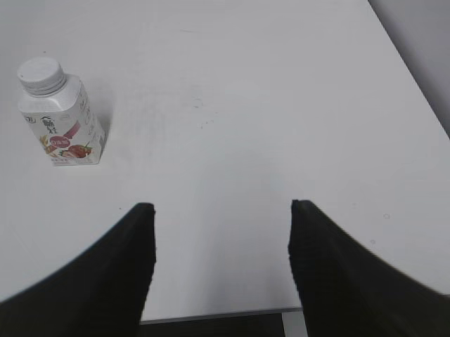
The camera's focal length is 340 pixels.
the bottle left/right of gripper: left
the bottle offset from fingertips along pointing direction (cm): 25
